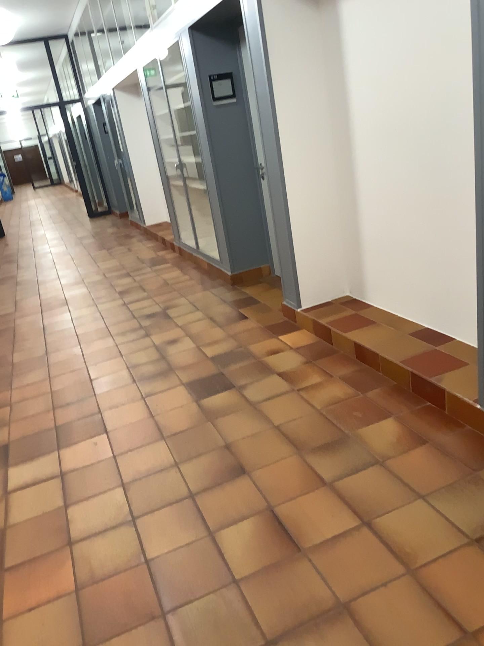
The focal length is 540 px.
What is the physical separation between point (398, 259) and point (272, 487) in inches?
65.2

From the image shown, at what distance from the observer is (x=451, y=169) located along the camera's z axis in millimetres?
2576

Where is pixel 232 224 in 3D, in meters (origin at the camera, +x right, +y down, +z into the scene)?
(-0.08, -0.83, 4.88)

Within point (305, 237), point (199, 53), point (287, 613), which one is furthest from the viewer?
point (199, 53)

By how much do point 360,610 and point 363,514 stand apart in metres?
0.40

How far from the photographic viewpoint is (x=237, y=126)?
15.2 feet

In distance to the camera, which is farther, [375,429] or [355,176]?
[355,176]

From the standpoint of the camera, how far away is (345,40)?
309cm

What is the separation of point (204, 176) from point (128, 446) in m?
2.82

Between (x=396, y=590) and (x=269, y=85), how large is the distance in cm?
278

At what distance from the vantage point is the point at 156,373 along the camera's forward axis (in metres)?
3.41

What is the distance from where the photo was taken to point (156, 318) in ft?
14.6

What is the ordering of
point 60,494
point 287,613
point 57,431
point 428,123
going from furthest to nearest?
point 57,431 > point 428,123 > point 60,494 > point 287,613

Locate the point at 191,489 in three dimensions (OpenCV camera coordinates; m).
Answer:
(-0.21, 0.73, 2.26)

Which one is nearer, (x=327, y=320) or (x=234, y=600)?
(x=234, y=600)

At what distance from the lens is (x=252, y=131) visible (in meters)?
4.61

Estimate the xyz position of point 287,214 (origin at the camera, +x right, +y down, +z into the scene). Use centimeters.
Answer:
(31, -67, 355)

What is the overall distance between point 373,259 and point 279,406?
4.13ft

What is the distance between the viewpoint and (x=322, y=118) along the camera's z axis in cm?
341

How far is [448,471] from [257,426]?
36.0 inches

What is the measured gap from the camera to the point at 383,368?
290 centimetres

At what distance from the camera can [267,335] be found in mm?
3662
